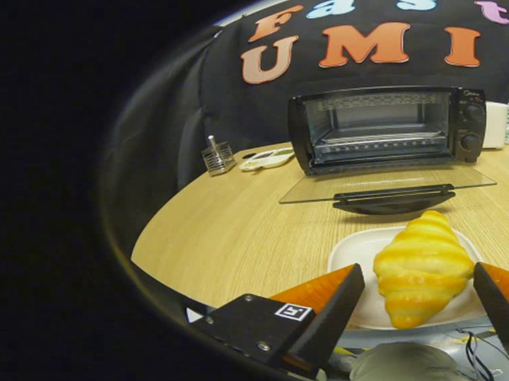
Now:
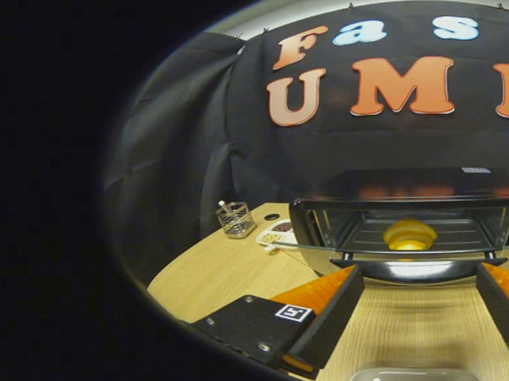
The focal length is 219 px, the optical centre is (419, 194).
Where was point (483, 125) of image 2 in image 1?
[433, 70]
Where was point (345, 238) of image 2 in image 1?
[324, 143]
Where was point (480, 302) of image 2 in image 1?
[436, 182]
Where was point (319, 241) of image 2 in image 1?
[308, 137]
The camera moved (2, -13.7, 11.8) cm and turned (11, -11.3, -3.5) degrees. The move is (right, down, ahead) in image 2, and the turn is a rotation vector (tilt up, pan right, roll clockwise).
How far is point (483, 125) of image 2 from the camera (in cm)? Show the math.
In image 1: (433, 70)
Lens distortion: too large to triangulate
Estimated depth ≈ 73.1 cm
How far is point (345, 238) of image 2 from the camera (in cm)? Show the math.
In image 1: (324, 143)
Lens distortion: too large to triangulate
Estimated depth ≈ 36.2 cm
